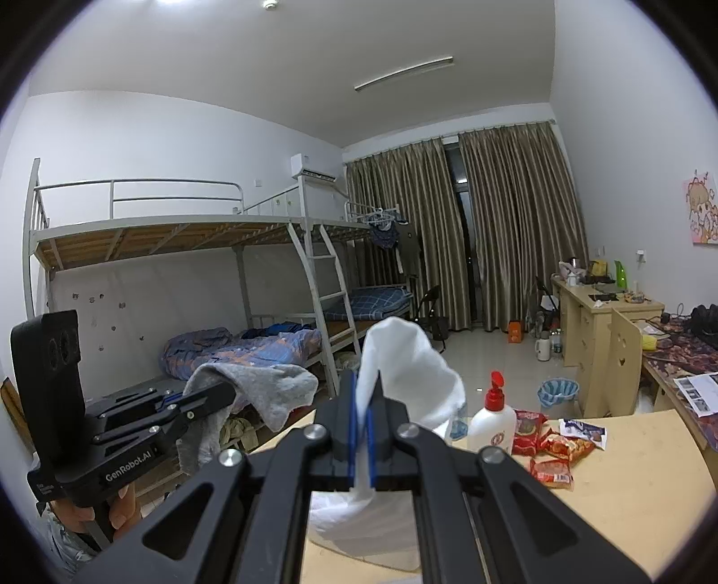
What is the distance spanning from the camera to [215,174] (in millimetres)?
2171

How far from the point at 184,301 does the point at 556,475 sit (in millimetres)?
2445

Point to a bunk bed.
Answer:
(179, 232)

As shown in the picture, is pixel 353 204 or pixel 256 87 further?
pixel 353 204

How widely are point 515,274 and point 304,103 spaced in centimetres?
316.7

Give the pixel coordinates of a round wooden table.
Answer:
[628, 508]

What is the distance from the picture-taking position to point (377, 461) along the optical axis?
70mm

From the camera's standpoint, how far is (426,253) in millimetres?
3474

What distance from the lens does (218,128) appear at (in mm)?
2133

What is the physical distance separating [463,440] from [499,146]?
349.9cm

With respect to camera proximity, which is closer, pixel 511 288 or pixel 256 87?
pixel 256 87

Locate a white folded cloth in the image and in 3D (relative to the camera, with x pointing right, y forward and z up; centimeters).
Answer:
(404,360), at (2.1, 12.5, -2.4)

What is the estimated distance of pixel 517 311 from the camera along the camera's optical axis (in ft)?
9.69

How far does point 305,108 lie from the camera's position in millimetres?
2580

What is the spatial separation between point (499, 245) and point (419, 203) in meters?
1.16

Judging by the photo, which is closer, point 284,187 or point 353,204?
point 284,187

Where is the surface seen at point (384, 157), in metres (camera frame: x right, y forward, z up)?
(0.366, 3.498, 2.117)

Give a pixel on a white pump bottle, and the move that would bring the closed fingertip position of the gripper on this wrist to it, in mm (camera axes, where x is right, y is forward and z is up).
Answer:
(492,422), offset (167, 169, -109)

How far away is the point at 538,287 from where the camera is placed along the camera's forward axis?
2408 millimetres

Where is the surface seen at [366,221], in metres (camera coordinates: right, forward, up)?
(0.084, 2.862, 0.922)

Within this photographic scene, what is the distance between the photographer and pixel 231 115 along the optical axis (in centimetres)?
224.4
